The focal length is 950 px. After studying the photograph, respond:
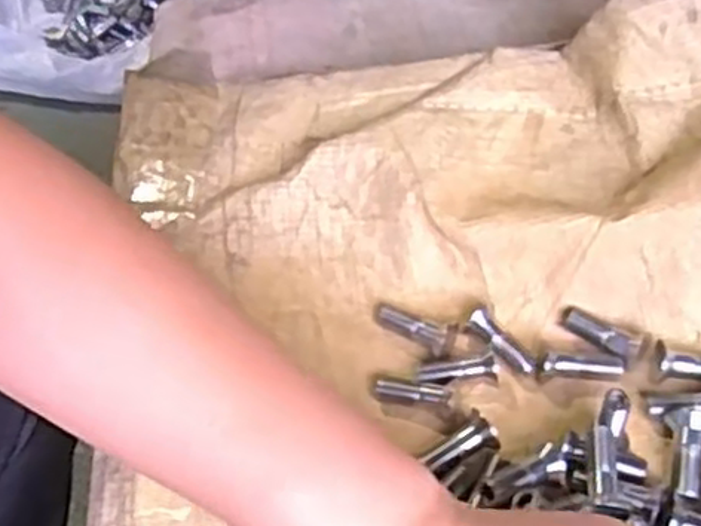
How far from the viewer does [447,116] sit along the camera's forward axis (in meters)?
0.470

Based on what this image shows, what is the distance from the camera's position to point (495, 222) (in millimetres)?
434

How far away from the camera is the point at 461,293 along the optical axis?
1.453ft

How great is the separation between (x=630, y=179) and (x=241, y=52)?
0.814ft

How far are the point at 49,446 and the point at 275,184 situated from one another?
157 mm

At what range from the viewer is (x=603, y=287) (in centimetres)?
42.8

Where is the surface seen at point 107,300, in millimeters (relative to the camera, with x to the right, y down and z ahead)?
(-70, 11, 272)

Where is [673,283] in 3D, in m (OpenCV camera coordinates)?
(0.144, 0.009, 0.422)

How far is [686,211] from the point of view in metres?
0.416

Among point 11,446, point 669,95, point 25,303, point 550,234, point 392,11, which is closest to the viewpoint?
point 25,303

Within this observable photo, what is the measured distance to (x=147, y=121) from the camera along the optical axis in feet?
1.640

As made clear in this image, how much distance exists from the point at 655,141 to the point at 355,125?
0.146 m

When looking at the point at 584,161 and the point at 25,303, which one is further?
the point at 584,161

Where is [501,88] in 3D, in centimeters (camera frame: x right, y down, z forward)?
(7.6, -8.8, 47.8)

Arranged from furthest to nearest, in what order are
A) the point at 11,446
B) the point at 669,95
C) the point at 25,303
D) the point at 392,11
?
the point at 392,11 → the point at 669,95 → the point at 11,446 → the point at 25,303

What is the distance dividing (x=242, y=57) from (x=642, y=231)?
0.266 m

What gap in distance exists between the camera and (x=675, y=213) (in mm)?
415

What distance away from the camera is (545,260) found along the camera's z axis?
0.431 m

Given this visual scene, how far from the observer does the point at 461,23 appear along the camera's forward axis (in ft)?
1.922

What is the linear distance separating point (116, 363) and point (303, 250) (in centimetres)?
19.2

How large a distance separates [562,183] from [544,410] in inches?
4.39

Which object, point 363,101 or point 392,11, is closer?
point 363,101

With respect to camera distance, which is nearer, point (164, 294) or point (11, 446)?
point (164, 294)
